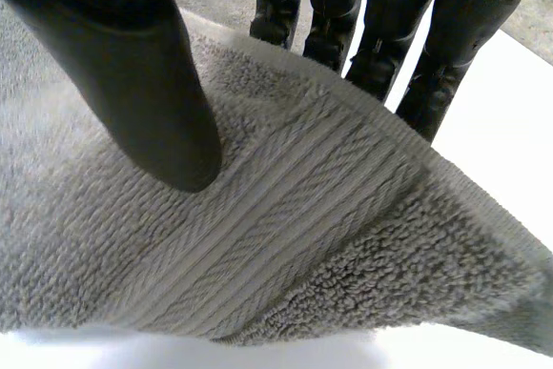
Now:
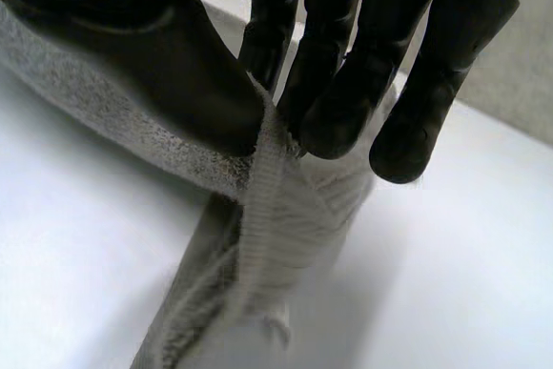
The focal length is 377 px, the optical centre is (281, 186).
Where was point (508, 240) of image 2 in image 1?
[533, 185]
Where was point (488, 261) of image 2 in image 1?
[509, 199]
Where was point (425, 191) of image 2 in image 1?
[469, 132]
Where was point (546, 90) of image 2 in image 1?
out of view
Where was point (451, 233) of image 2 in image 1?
[483, 171]
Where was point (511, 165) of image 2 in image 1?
out of view
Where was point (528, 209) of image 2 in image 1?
out of view
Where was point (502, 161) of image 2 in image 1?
out of view
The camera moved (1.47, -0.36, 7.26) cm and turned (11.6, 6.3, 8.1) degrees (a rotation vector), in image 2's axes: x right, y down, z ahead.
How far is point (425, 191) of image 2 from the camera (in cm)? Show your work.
In image 1: (469, 132)
Lens distortion: small
Without the rotation = (469, 132) rotated by (-11.6, -6.3, -8.1) degrees = (414, 188)
Disparity in x = 414 - 425 = -11 px
Pixels from centre = 414 - 281 = 133 px
Depth = (focal length * move right - pixels from centre * move ahead) / disparity = (377 * 1.47 - 133 * 7.26) / (-11) = (554.19 - 965.58) / (-11) = -411.39 / (-11) = 37.4 cm
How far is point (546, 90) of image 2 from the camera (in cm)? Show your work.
In image 1: out of view, so can't triangulate
Estimated depth: about 53.8 cm
